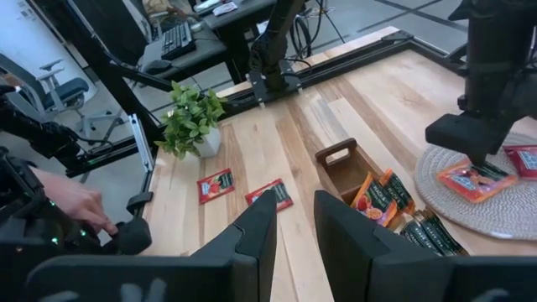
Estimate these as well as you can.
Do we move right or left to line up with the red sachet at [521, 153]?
right
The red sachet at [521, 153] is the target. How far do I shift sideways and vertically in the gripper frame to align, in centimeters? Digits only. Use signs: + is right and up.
34.0, -7.9
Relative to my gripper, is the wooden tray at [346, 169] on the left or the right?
right
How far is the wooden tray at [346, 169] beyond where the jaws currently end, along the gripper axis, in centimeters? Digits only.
32.6
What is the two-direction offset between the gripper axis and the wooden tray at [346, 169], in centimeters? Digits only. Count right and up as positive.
11.7, -13.2
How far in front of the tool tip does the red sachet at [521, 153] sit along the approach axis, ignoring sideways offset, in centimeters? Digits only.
25.8
